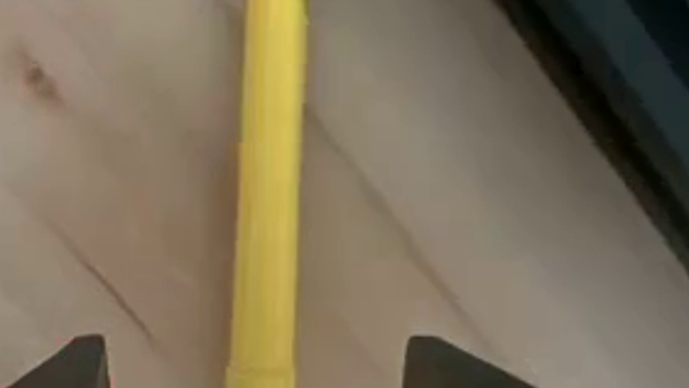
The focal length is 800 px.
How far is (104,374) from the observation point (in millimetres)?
91

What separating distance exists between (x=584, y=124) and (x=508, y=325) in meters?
0.035

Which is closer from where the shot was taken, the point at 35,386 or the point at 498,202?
the point at 35,386

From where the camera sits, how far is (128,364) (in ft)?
0.418

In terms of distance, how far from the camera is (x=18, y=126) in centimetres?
12.0

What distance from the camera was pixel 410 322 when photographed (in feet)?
0.445

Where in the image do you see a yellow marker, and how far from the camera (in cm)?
(263, 232), 12.4 cm

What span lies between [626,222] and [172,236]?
0.245ft

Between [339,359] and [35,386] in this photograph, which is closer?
[35,386]

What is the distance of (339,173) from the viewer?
13.0 cm

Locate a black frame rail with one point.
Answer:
(685,82)

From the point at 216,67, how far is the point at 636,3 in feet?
0.198

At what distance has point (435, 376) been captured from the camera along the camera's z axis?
0.316 ft

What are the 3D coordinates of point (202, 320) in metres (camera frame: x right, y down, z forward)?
(-0.024, 0.021, 0.129)

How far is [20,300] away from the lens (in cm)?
12.3

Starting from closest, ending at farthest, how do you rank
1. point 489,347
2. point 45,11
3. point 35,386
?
1. point 35,386
2. point 45,11
3. point 489,347

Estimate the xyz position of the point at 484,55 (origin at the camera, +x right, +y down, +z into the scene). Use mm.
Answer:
(21, -22, 133)

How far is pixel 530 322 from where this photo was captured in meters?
0.140
